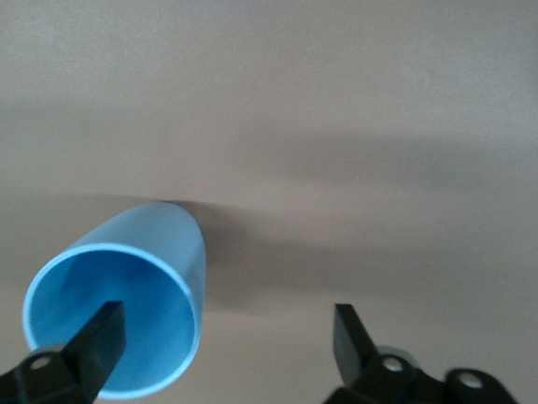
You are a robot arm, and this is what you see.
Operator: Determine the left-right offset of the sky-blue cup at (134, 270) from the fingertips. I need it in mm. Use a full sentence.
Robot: In the left-right direction, the sky-blue cup at (134, 270) is displaced from the claw by 73 millimeters left.
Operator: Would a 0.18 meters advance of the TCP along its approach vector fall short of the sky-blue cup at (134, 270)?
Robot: no
